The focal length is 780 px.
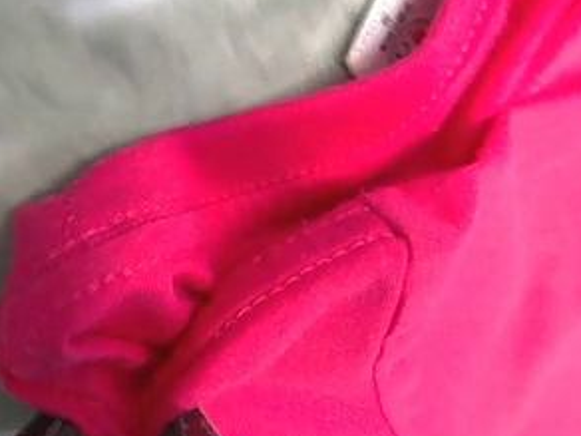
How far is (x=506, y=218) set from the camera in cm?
19.3

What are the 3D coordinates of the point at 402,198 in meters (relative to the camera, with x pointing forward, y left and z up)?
(0.165, -0.022, 0.004)

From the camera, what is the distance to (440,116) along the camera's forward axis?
0.17 metres

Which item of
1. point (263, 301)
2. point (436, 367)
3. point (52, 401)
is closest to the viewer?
point (52, 401)

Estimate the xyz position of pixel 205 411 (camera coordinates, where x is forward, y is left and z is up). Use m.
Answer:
(0.153, 0.017, -0.039)

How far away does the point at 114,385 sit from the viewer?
135mm

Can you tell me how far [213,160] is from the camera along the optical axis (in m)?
0.14

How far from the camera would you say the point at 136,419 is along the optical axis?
0.14 metres

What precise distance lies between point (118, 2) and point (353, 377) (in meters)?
0.10

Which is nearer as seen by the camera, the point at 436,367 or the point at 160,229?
the point at 160,229

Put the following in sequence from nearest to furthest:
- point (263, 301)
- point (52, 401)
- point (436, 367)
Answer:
point (52, 401), point (263, 301), point (436, 367)

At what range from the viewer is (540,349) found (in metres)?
0.23

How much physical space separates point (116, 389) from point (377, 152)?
0.226 feet

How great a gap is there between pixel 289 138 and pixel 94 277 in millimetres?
46

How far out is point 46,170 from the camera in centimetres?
12.7

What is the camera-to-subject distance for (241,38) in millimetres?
144

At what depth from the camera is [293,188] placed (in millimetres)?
151

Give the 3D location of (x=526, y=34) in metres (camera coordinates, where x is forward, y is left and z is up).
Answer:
(0.175, -0.047, 0.037)

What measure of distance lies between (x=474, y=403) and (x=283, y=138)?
10.6cm

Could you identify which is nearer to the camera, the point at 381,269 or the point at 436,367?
the point at 381,269

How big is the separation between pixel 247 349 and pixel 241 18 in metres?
0.06

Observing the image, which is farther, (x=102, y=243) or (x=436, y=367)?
(x=436, y=367)

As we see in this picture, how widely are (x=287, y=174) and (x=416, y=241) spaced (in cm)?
3.4
